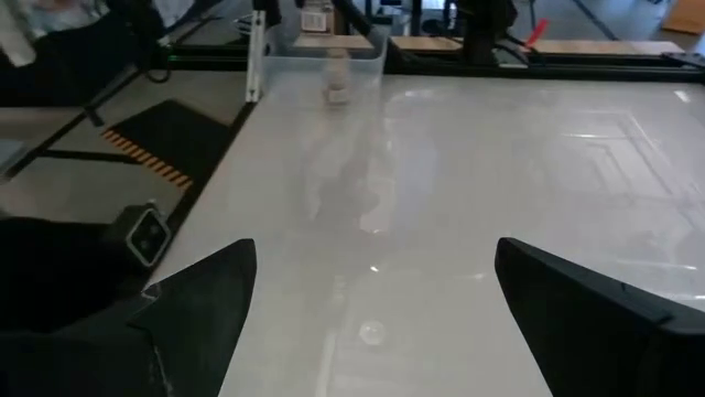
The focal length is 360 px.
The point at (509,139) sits 48.6 centimeters from the camera.
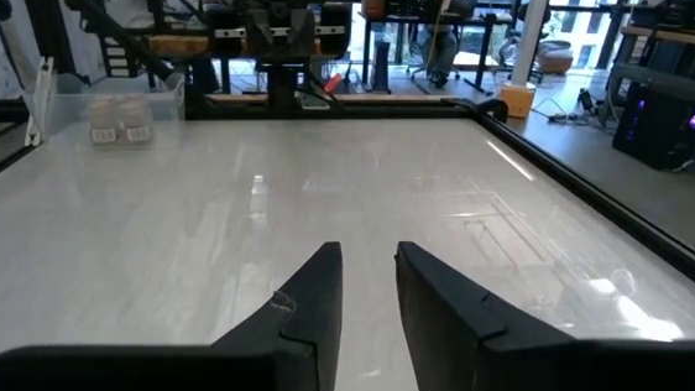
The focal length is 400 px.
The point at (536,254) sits 39.1 centimeters from the camera.
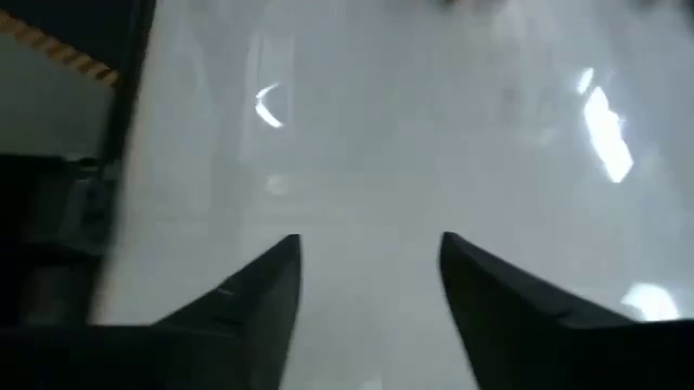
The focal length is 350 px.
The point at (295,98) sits 33.1 centimeters from the camera.
